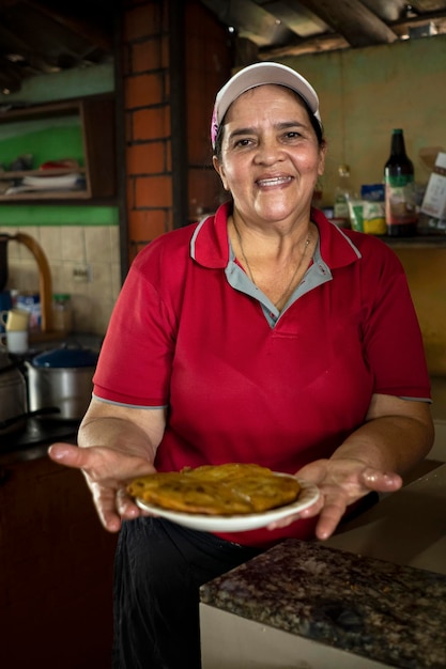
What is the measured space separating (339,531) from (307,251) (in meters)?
0.60

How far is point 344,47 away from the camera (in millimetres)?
3137

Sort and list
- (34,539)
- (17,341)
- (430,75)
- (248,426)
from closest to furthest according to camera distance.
(248,426)
(34,539)
(430,75)
(17,341)

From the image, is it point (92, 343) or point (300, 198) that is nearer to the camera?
point (300, 198)

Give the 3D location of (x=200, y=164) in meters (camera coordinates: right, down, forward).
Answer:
(-0.10, -0.78, 3.56)

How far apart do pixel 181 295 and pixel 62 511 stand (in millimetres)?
1116

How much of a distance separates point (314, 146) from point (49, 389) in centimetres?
136

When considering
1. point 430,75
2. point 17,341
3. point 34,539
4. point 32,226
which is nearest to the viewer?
point 34,539

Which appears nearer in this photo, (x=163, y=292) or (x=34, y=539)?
(x=163, y=292)

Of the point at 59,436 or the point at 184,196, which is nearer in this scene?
the point at 59,436

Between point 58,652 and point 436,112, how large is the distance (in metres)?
2.25

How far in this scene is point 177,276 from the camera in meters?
1.61

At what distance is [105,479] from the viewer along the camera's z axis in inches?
51.8

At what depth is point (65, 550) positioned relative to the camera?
2.44 metres

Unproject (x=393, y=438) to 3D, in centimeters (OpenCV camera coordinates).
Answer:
(32, 20, 147)

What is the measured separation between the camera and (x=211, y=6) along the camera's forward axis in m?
3.40

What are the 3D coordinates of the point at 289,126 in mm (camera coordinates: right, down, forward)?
(135, -424, 1586)

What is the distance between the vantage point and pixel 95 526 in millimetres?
2512

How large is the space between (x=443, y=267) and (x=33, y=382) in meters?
1.55

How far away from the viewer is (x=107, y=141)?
12.5 ft

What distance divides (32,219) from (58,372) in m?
2.26

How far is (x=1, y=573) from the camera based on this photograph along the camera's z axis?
2.28 metres

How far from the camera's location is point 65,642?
245cm
